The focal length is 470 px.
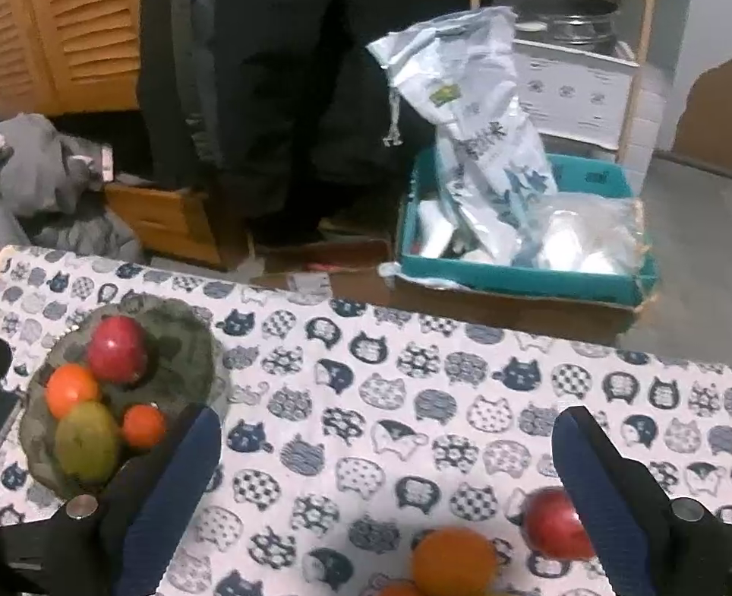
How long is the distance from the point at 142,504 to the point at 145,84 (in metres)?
0.79

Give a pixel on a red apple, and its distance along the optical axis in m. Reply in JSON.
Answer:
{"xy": [118, 348], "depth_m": 0.431}

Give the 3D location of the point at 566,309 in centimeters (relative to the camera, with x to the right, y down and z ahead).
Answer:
(27.3, 1.6, 59.8)

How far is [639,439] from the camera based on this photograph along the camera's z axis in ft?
1.27

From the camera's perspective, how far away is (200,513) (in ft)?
1.15

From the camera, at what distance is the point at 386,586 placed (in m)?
0.33

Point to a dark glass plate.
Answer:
(187, 357)

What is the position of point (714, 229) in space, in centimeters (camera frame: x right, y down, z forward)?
(109.4, -21.1, 116.6)

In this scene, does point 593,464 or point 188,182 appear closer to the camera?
point 593,464

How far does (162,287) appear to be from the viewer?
1.785ft

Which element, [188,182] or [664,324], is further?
[664,324]

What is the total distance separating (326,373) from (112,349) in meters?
0.22

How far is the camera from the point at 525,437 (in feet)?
1.33

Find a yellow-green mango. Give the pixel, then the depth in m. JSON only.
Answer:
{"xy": [86, 441], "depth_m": 0.365}

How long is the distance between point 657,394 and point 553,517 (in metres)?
0.20

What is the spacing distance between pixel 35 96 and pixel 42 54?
0.425 ft

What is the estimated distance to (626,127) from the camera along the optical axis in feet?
2.22

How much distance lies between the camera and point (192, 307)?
0.53 metres

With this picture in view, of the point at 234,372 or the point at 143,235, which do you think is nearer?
the point at 234,372

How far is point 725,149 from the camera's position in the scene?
4.252 feet
